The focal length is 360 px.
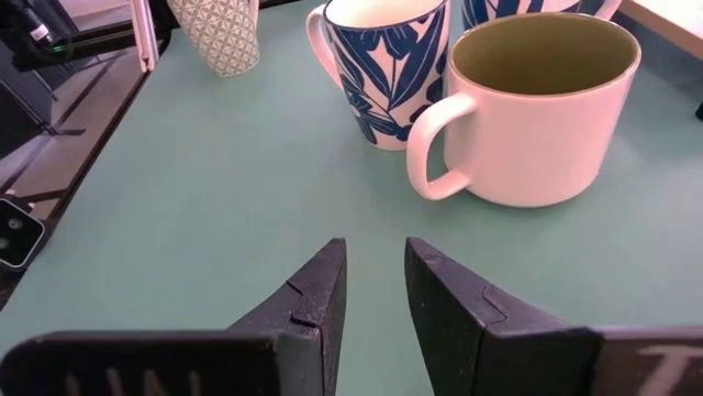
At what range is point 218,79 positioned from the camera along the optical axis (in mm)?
441

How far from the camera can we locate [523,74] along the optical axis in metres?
0.245

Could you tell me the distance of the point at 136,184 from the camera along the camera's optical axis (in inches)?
13.02

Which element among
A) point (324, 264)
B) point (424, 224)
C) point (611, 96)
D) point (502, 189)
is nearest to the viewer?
point (324, 264)

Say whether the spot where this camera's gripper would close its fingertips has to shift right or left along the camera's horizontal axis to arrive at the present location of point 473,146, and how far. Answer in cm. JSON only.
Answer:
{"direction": "right", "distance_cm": 6.1}

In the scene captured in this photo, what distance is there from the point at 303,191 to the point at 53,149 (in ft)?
9.163

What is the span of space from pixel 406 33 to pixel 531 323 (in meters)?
0.196

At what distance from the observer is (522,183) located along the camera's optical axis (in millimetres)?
209

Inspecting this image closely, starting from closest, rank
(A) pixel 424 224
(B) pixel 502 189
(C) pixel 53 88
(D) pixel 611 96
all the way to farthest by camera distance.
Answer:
(D) pixel 611 96, (B) pixel 502 189, (A) pixel 424 224, (C) pixel 53 88

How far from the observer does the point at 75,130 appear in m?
2.421

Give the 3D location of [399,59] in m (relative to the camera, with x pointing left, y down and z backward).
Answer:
(-0.031, -0.088, -0.227)

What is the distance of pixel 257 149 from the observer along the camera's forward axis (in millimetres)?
330

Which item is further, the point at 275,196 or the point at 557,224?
the point at 275,196

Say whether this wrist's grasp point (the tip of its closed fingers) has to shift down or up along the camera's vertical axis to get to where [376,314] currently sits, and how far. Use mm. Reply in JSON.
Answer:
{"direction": "down", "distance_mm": 47}

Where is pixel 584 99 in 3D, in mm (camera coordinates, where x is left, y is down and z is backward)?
(-110, -47, -167)

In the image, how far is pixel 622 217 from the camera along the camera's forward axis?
0.214 m

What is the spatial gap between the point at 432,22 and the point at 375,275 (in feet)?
0.517

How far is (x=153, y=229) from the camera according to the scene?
0.286 meters

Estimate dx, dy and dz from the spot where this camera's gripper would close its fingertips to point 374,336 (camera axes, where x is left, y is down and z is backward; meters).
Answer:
(-0.002, 0.057, -0.087)

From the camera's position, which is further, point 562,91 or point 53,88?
point 53,88

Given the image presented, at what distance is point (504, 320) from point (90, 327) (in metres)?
0.272

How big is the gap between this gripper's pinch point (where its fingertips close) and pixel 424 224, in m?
0.135

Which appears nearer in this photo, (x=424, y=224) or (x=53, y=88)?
(x=424, y=224)

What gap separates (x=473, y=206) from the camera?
0.241 meters

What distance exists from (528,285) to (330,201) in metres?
0.142

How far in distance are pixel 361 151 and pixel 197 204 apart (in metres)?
0.143

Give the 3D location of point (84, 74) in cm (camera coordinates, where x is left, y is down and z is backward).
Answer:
(230.1, -107.3, -306.0)
